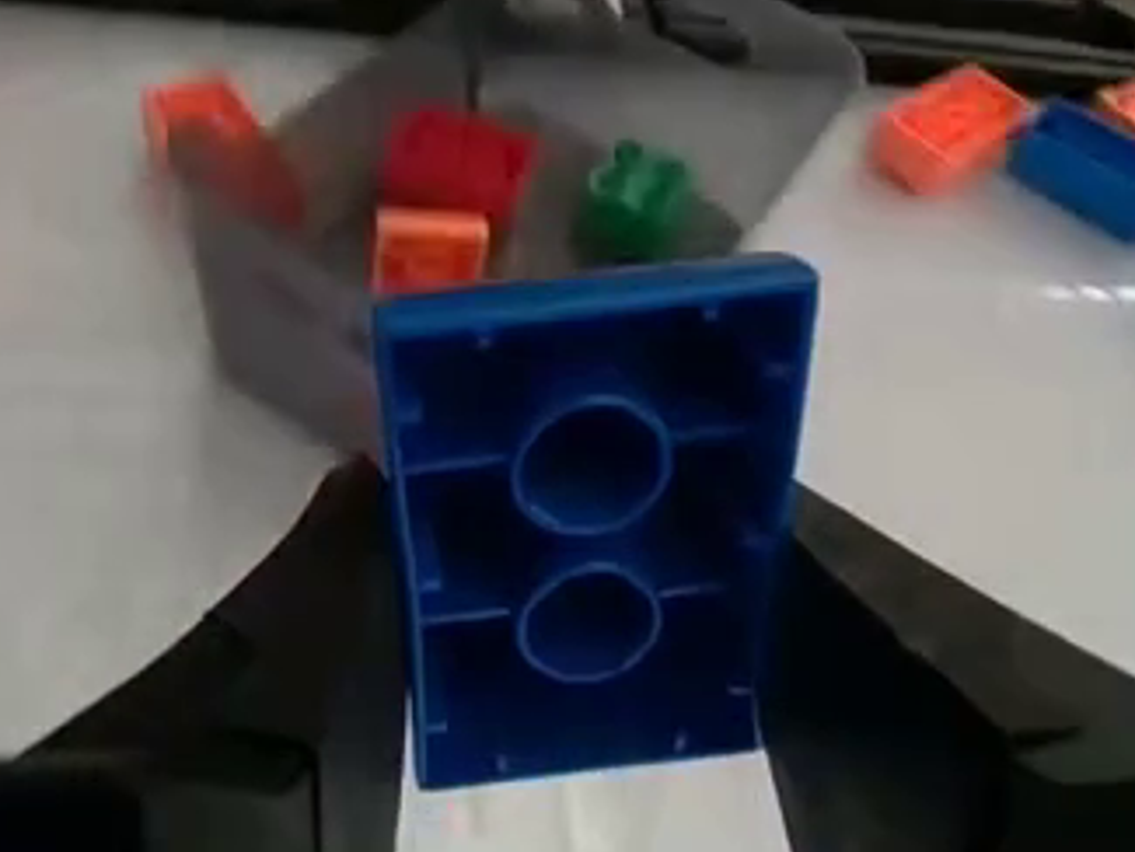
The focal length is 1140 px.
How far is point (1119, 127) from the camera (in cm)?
44.8
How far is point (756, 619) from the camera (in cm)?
9.1
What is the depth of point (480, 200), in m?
0.38
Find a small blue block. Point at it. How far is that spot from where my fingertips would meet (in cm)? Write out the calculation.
Where the fingertips would meet: at (554, 538), depth ≈ 10.9 cm
Small blue block: at (1080, 158), depth ≈ 44.5 cm
Ahead = object depth - fingertip depth = 44.5 - 10.9 = 33.6 cm
Right of the fingertips ≈ 24.2 cm
Down from the fingertips ≈ -9.2 cm
Distance = √(ahead² + right² + down²) = √(33.6² + 24.2² + (-9.2)²) = 42.4 cm
